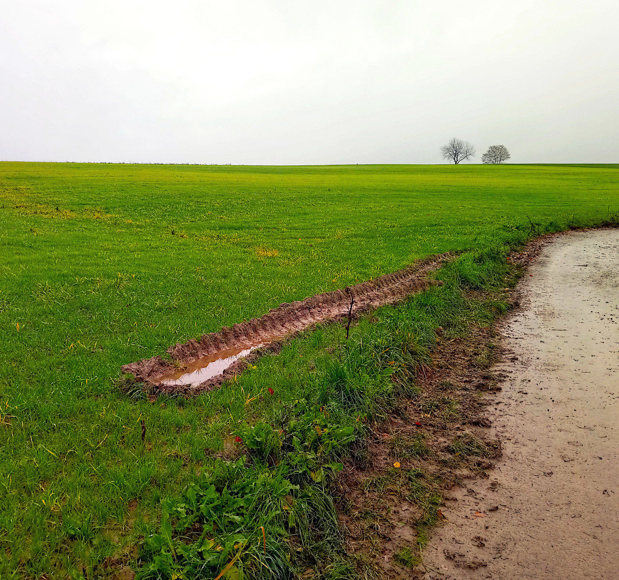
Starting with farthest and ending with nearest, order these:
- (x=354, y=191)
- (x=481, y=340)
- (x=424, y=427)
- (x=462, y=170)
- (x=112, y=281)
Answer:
(x=462, y=170) → (x=354, y=191) → (x=112, y=281) → (x=481, y=340) → (x=424, y=427)

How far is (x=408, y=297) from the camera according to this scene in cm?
1066

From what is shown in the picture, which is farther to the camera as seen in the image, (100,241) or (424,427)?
(100,241)

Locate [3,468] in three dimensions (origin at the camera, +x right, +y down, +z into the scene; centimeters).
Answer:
(-320, 187, 438)

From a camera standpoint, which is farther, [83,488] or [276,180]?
[276,180]

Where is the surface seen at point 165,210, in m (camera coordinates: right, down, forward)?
(-8.24, -4.51, 23.89)

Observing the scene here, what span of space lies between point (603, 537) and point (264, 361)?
191 inches

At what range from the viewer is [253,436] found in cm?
468

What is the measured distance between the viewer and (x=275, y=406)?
5746mm

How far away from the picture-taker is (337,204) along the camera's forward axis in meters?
28.7

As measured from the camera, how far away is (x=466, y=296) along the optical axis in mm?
11391

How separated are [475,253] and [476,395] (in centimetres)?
980

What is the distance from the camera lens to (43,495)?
4.03m

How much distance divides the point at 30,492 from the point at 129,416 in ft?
4.47

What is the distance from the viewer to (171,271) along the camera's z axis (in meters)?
11.9

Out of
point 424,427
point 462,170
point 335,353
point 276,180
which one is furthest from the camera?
point 462,170

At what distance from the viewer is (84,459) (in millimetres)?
4594

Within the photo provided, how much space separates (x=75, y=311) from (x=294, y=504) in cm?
695

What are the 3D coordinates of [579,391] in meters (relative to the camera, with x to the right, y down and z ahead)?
(4.27, 1.60, 6.61)

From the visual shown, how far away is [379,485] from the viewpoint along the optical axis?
4688 mm

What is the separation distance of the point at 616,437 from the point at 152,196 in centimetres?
2843

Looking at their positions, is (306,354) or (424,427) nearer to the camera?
(424,427)

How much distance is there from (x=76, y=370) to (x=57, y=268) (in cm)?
680
